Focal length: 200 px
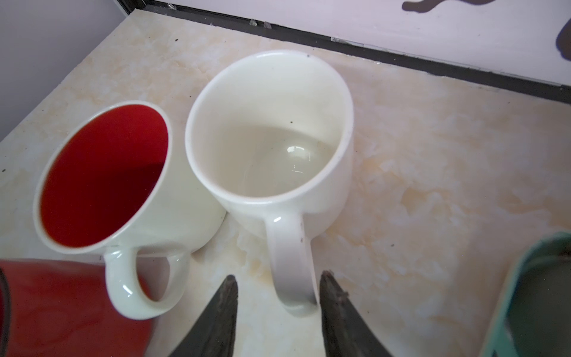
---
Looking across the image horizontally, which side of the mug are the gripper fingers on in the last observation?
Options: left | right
right

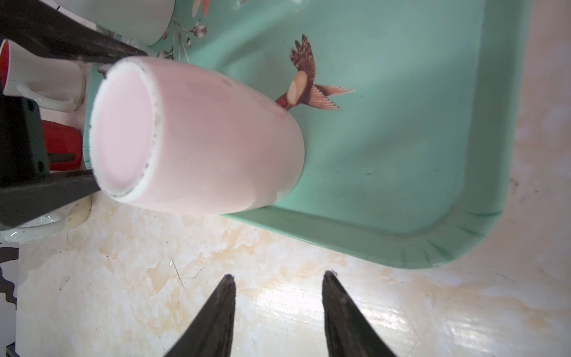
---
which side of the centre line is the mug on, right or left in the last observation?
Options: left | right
left

